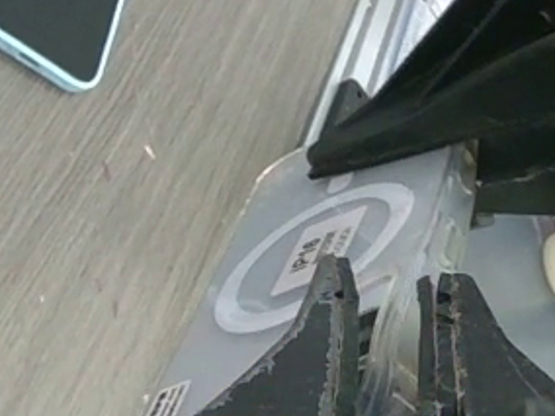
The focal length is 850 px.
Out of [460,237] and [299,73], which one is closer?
[460,237]

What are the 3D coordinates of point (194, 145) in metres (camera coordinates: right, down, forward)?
(-0.048, -0.039, 0.529)

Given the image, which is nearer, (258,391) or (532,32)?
(258,391)

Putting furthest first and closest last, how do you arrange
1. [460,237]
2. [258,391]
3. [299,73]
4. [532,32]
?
[299,73], [532,32], [460,237], [258,391]

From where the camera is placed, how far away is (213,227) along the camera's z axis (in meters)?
0.526

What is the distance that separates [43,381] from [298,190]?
21.6cm

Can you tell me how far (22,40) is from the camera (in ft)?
1.420

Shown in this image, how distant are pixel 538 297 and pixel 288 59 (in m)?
0.429

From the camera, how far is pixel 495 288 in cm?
80.2

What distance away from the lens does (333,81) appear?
66.7cm

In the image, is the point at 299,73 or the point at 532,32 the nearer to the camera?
the point at 532,32

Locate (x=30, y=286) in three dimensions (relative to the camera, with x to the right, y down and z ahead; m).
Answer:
(-0.113, 0.036, 0.421)

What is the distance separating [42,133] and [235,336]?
0.870 feet

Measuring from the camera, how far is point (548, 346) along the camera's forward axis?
0.874 meters

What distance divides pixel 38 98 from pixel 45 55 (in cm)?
2.2

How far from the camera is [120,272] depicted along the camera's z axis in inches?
18.28

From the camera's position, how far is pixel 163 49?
0.524m

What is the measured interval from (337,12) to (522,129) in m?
0.493

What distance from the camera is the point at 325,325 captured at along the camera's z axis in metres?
0.109

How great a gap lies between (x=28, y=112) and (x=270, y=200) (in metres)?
0.224

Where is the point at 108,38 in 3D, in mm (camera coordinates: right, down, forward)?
(-89, -93, 475)

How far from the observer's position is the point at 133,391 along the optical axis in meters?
0.455

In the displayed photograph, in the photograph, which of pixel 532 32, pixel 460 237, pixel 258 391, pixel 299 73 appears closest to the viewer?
pixel 258 391
